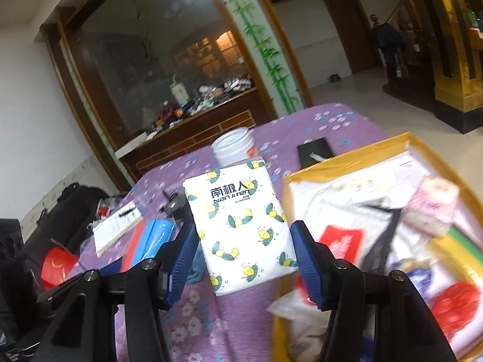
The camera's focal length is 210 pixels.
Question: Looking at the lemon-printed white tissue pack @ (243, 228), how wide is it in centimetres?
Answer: 4.9 cm.

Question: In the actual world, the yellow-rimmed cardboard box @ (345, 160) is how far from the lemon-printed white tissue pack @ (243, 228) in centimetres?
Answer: 25.2 cm.

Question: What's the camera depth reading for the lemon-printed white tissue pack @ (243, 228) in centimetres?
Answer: 10.9 cm.

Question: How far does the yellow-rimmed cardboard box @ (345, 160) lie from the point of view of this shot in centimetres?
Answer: 29.7 cm.

